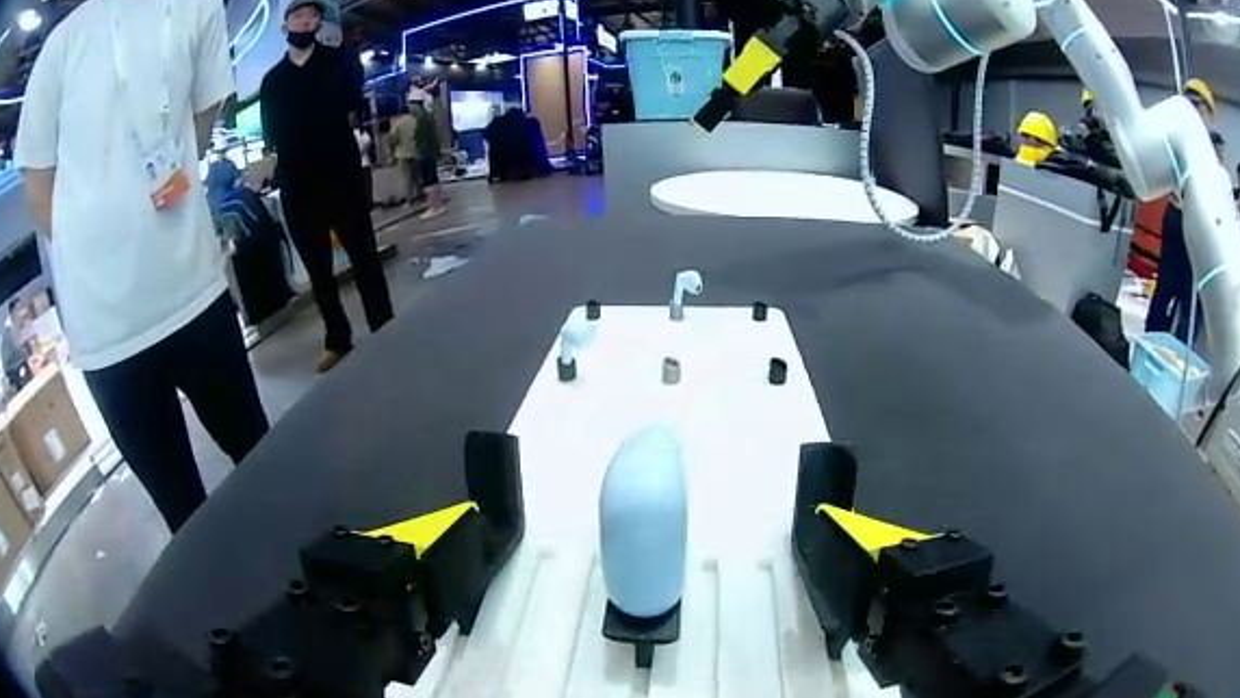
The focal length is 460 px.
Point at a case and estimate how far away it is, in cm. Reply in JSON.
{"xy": [644, 516], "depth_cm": 10.2}
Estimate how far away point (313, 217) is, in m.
1.518
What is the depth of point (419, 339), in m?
0.328
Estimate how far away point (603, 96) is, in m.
5.175
